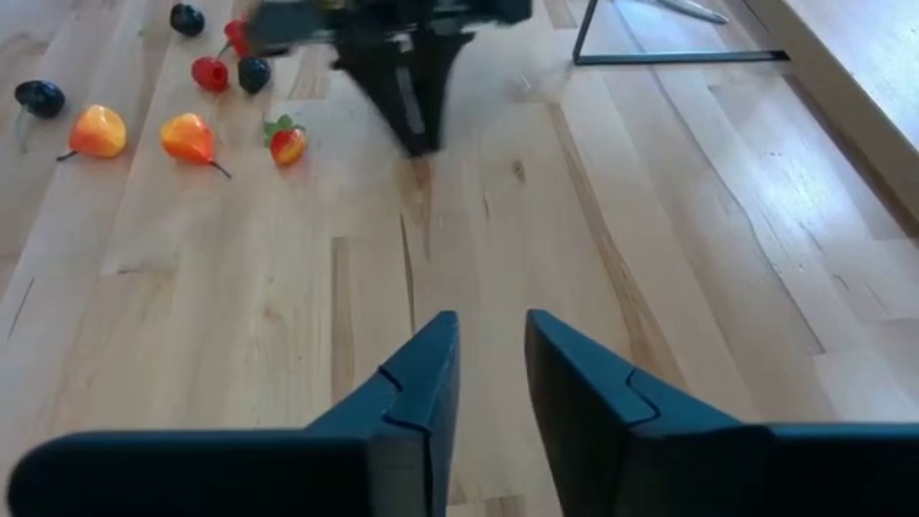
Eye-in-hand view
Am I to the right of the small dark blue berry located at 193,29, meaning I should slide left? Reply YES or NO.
YES
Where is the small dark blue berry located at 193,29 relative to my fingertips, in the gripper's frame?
left 22.5 cm, up 9.5 cm, forward 32.3 cm
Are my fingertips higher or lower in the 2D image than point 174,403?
higher
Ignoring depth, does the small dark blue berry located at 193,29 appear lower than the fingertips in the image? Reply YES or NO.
NO
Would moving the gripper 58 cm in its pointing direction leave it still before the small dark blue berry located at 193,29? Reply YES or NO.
NO
